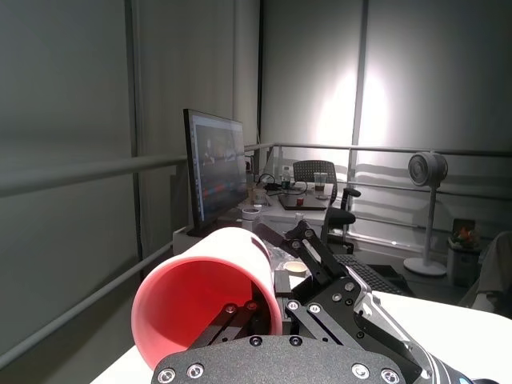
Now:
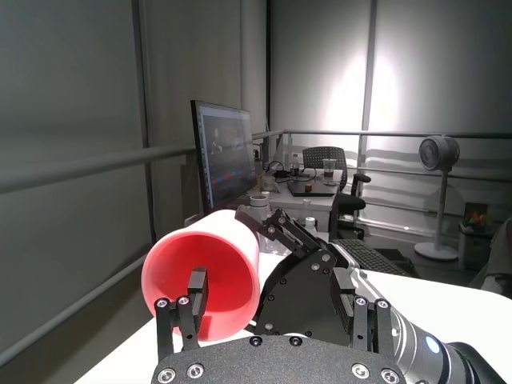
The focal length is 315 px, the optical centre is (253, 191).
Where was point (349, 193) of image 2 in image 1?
[338, 207]
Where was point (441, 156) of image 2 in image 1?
[430, 172]
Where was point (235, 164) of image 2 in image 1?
[227, 176]
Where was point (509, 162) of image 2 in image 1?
[494, 180]
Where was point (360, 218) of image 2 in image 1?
[349, 232]
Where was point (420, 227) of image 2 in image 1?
[408, 242]
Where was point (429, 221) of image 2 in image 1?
[417, 236]
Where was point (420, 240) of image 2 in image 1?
[409, 255]
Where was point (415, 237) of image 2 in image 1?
[404, 252]
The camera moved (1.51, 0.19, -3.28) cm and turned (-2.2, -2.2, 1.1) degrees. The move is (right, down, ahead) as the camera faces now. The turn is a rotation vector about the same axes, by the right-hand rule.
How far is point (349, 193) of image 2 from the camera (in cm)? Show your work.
In image 1: (338, 207)
Lens distortion: small
Corrected for the turn = (338, 207) rotated by (2.2, 2.2, -1.1) degrees = (351, 193)
Parallax in x = 351 - 349 = 2 px, too small to triangulate
Depth: about 299.5 cm
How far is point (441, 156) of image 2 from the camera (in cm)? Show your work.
In image 1: (430, 172)
Lens distortion: small
Corrected for the turn = (430, 172) rotated by (2.2, 2.2, -1.1) degrees = (446, 156)
Parallax in x = 446 - 441 = 5 px, too small to triangulate
Depth: about 221.4 cm
